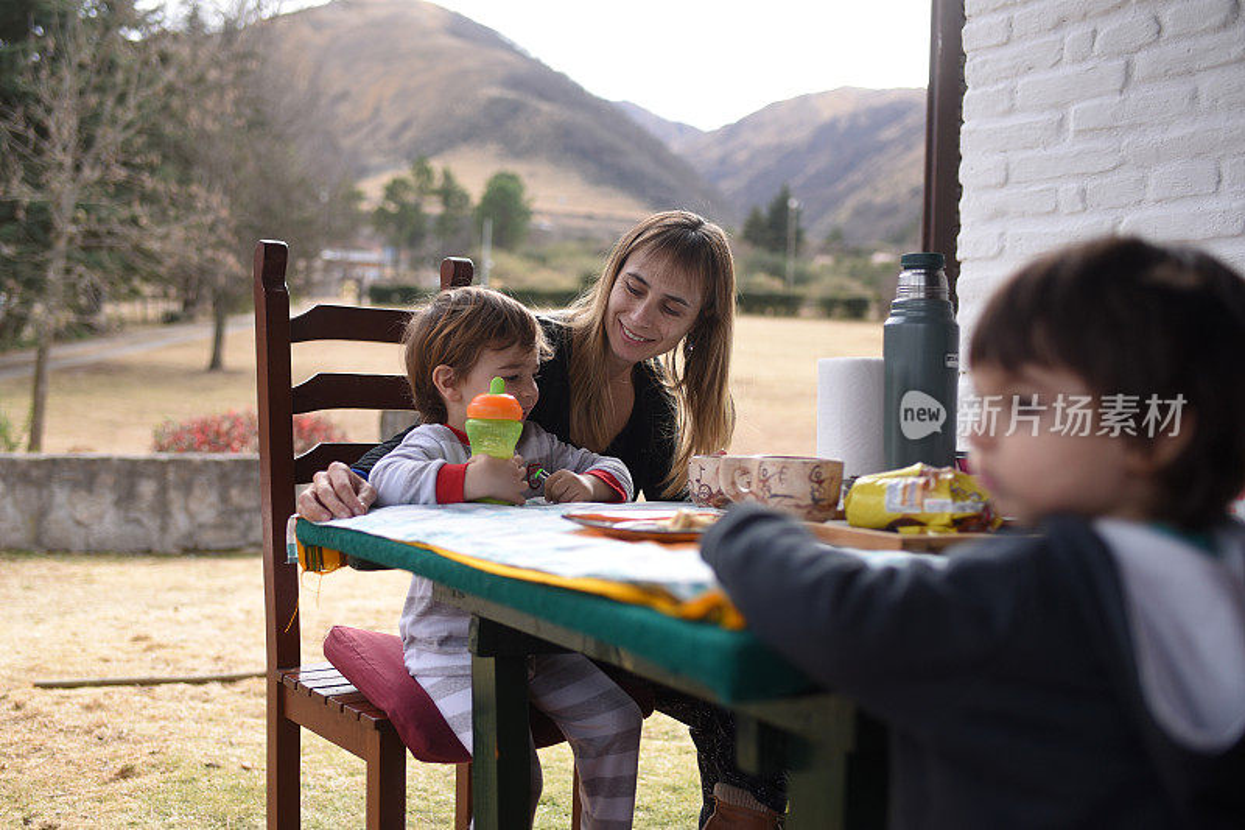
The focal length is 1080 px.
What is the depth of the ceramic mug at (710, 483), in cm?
132.1
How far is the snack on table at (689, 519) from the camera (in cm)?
108.7
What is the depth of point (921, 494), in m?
1.081
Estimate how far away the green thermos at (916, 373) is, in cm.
134.7
